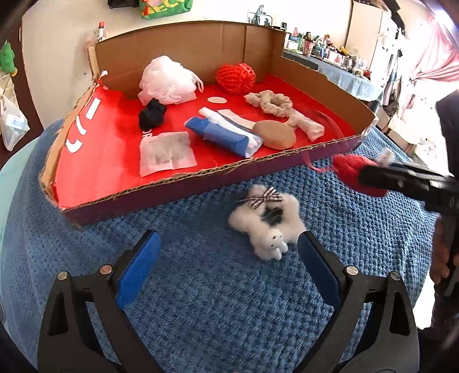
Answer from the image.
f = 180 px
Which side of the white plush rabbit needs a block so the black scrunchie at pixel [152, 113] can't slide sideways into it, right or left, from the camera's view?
left
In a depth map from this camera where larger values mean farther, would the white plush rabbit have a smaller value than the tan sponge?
yes
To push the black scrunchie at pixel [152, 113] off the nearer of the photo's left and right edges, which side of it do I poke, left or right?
right
